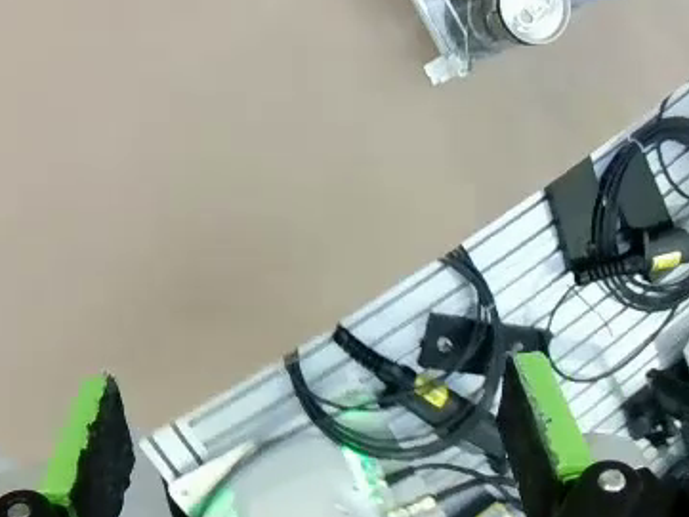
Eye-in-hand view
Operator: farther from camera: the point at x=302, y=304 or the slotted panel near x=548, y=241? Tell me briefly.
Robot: The slotted panel near x=548, y=241 is the more distant one.
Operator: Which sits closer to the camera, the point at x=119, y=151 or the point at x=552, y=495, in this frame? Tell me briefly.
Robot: Pretty sure it's the point at x=552, y=495.
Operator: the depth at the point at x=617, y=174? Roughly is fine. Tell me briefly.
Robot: It's roughly 748 mm from the lens.
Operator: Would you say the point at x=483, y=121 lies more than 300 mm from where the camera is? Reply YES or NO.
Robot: YES
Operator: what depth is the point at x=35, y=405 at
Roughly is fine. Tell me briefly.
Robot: The depth is 532 mm.
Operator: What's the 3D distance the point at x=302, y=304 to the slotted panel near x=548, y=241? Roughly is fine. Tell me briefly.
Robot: I get 335 mm.
